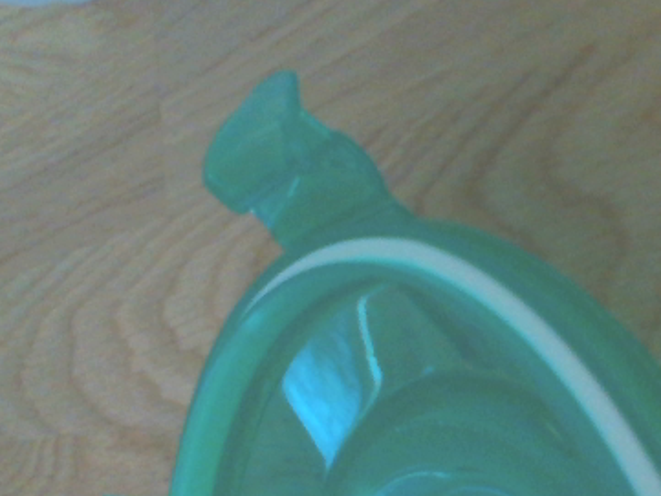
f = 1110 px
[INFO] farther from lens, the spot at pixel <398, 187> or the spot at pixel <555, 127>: spot at pixel <398, 187>
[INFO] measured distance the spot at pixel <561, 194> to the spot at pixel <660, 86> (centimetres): 2.0
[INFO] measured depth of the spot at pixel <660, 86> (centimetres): 13.6
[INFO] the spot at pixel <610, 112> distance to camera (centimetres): 14.3
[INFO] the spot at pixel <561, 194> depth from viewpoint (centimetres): 14.9
